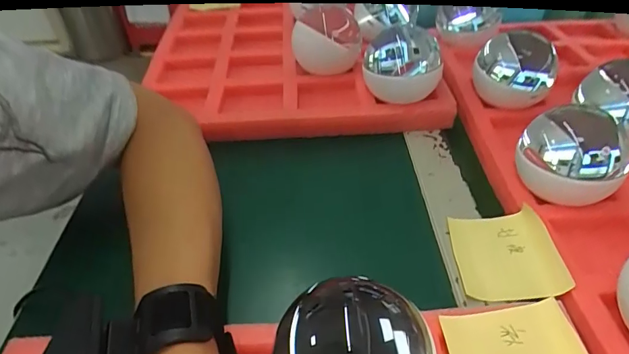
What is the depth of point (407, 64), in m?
0.38
